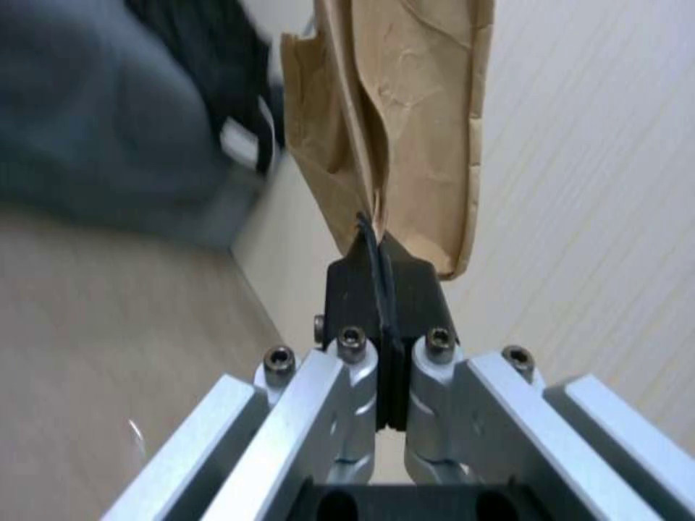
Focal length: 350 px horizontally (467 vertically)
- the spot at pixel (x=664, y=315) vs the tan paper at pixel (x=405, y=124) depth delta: 33 cm
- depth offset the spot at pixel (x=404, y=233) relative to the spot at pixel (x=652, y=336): -33 cm
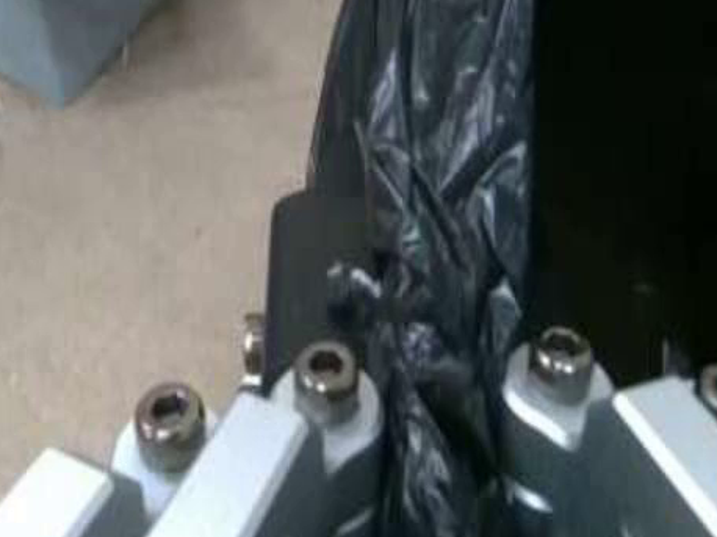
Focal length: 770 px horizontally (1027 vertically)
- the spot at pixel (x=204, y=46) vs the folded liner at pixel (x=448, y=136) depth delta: 63 cm
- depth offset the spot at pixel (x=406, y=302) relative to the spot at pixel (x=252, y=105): -60 cm
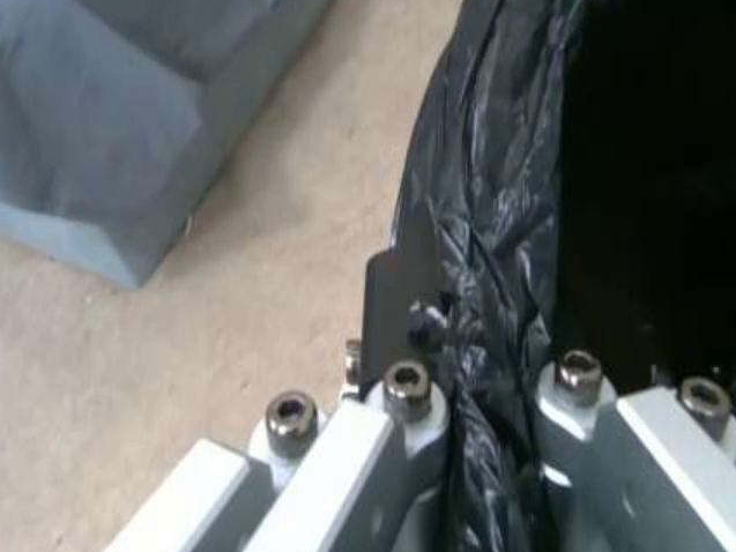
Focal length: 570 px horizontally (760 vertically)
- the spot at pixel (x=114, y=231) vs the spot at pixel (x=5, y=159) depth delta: 13 cm
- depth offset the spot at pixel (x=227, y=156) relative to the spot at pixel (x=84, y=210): 22 cm
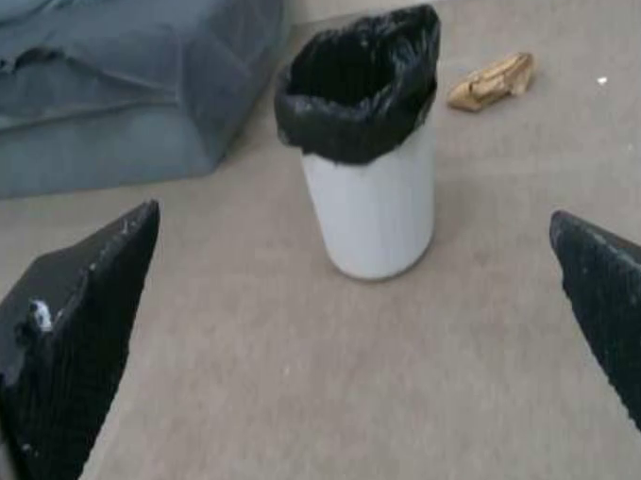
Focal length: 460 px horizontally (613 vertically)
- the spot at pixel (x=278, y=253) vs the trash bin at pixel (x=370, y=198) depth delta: 19 cm
